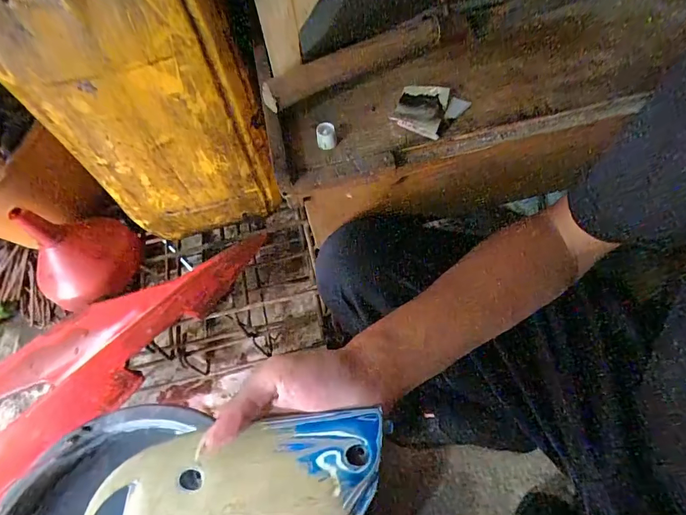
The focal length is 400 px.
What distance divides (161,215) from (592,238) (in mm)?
505

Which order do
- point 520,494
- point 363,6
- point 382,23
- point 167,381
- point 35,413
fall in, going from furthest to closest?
point 167,381
point 520,494
point 35,413
point 382,23
point 363,6

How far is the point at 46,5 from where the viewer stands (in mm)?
321

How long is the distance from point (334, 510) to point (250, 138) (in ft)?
1.304

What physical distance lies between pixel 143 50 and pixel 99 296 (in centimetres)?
33.2

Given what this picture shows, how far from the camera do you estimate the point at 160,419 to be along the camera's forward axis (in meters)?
0.454

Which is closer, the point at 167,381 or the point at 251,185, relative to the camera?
the point at 251,185

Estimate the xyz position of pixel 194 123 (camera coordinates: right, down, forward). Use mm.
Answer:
(-160, -143, 432)

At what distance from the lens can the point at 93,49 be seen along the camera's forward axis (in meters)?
0.349

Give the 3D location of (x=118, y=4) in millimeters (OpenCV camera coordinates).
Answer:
(-185, -209, 333)

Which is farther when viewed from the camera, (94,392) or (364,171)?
(94,392)

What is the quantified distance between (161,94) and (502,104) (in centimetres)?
32.5

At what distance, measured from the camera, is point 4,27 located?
0.326 meters

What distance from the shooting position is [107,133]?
417 mm

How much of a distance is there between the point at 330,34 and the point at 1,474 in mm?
607

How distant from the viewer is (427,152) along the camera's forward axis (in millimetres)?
360

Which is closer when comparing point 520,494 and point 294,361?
point 294,361

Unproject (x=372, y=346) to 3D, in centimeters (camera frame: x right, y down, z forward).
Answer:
(2.1, 6.3, 28.8)

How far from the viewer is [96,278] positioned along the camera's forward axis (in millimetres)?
531

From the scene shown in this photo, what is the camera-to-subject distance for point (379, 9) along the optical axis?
37.2 centimetres

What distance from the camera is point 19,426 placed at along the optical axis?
1.535 feet

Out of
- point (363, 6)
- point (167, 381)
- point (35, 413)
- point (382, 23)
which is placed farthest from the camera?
point (167, 381)

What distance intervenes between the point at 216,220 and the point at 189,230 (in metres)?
0.048
